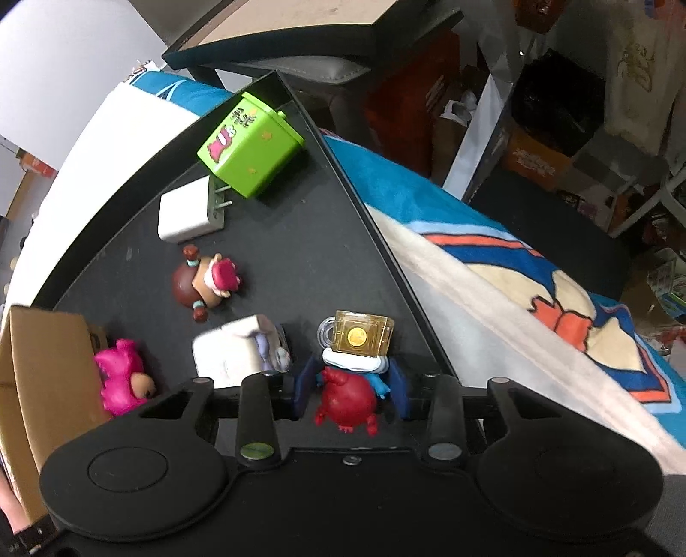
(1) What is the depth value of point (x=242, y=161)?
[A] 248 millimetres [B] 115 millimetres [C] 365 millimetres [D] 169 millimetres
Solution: [D] 169 millimetres
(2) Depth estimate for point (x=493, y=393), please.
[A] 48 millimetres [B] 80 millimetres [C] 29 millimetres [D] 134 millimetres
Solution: [B] 80 millimetres
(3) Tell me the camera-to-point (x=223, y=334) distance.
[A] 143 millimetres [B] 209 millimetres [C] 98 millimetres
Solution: [A] 143 millimetres
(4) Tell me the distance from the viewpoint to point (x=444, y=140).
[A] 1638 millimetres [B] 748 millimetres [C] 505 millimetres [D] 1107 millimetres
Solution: [C] 505 millimetres
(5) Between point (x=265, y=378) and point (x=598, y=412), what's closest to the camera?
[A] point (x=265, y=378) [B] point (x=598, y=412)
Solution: [A] point (x=265, y=378)
